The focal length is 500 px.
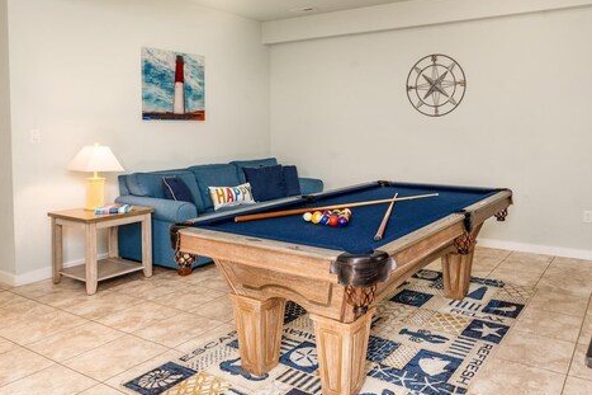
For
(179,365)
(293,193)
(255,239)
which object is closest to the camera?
(255,239)

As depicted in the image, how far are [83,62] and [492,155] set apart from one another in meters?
4.07

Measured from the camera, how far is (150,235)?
14.6 ft

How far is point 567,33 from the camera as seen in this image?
15.4 feet

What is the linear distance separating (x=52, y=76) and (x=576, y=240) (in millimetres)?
5062

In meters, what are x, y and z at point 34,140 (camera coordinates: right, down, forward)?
(-2.15, -0.47, 4.36)

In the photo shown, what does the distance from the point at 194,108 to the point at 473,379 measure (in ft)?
14.1

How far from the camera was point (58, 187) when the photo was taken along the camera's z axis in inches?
180

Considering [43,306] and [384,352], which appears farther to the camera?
[43,306]

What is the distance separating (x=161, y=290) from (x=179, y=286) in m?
0.15

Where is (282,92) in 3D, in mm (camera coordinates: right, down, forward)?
(-175, -1403, 6800)

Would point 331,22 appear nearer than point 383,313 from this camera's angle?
No

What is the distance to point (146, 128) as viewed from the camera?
17.2ft

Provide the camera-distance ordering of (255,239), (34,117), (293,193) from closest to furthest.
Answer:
(255,239) → (34,117) → (293,193)

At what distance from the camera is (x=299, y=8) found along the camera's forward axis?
5.84 meters

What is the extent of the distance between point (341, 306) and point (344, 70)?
15.1 feet

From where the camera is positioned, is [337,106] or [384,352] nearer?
[384,352]

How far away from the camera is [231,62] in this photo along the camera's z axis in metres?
6.23

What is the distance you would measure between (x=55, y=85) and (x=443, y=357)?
12.6 feet

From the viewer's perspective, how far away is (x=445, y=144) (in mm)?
5463

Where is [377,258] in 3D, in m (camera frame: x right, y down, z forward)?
(0.31, 0.23, 1.88)

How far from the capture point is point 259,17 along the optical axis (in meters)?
6.36

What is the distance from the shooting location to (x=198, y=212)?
505cm
